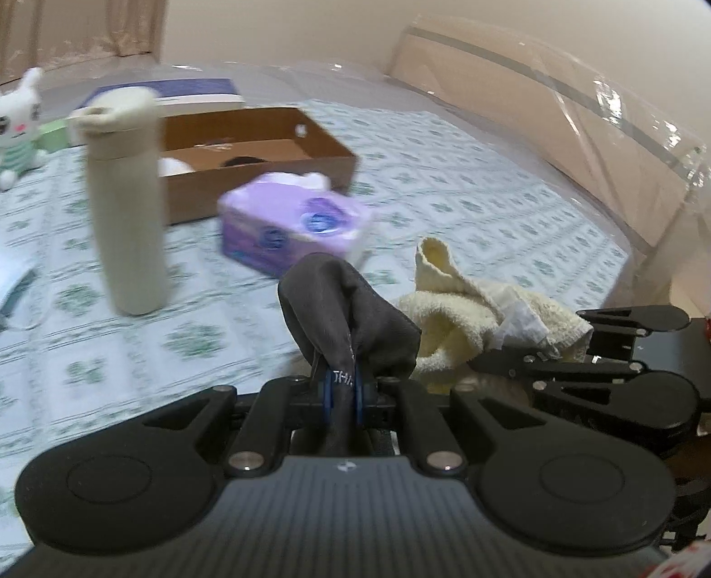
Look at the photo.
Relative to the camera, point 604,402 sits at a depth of 0.11 metres.
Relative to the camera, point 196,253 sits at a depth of 0.32 metres.
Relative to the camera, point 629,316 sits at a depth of 0.16 metres.
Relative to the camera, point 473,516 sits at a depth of 0.04 metres.
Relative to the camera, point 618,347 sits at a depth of 0.15 metres.
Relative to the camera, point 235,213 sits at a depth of 0.29 metres.
